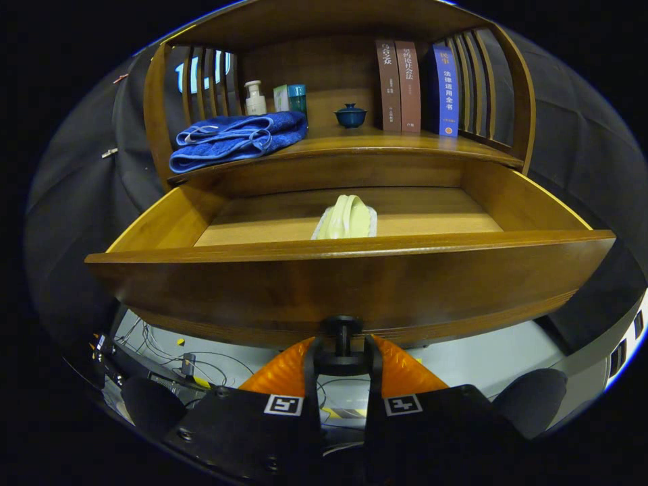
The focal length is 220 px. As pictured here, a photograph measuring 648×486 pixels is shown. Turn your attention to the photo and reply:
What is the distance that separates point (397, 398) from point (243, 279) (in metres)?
0.10

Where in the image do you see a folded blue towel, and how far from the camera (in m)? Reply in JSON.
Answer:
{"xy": [237, 138], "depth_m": 0.236}

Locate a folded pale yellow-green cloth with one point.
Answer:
(347, 217)

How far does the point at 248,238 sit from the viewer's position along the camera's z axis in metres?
0.30

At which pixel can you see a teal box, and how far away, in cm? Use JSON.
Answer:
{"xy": [291, 98], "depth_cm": 37.2}

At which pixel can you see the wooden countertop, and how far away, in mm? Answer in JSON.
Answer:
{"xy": [382, 146], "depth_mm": 232}

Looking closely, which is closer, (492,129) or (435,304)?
(435,304)

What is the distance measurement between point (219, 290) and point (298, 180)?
1.035 ft

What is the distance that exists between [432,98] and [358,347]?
50.1 centimetres

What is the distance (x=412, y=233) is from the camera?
276mm

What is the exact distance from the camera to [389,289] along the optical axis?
0.11 metres

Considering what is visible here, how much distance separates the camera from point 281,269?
0.363ft

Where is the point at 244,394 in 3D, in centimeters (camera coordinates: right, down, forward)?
(-3.4, 6.7, 6.3)

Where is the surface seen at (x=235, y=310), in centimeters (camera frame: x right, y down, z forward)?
(-6.2, 5.2, 13.7)

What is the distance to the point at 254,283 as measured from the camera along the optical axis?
11.9 cm

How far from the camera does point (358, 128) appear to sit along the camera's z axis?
0.41 meters

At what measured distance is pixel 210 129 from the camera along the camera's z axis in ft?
0.80

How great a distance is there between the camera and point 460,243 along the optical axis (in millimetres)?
97

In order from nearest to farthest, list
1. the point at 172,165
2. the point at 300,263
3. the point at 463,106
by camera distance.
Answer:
the point at 300,263, the point at 172,165, the point at 463,106

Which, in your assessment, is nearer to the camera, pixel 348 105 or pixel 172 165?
pixel 172 165

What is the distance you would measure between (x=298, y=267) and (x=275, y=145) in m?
0.21

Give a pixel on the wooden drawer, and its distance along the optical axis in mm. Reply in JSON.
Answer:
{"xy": [348, 283], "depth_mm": 113}

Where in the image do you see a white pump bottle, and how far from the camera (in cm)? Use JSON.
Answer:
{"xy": [255, 98], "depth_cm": 36.6}
